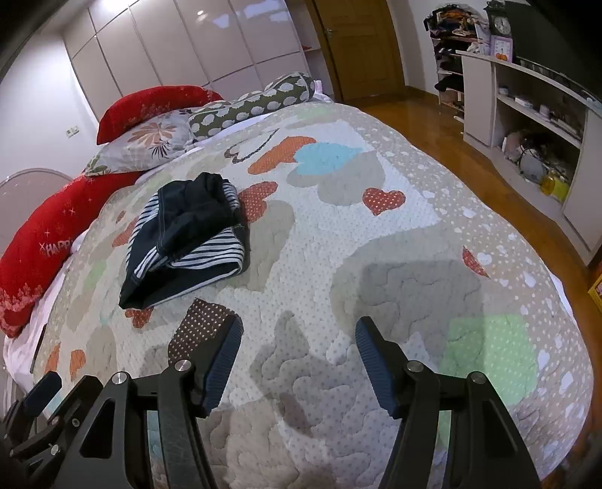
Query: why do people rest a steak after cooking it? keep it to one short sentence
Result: resting helps the meat hold on to its juices when you cut it.
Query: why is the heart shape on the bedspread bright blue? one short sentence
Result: the heart shape on the bedspread is actually red, not bright blue.
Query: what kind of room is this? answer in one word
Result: bedroom
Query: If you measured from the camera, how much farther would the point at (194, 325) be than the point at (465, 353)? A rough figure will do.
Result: by 8 cm
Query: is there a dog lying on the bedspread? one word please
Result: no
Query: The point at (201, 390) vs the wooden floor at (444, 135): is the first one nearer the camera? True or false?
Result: True
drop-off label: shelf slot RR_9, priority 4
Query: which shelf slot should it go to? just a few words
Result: shelf slot RR_9
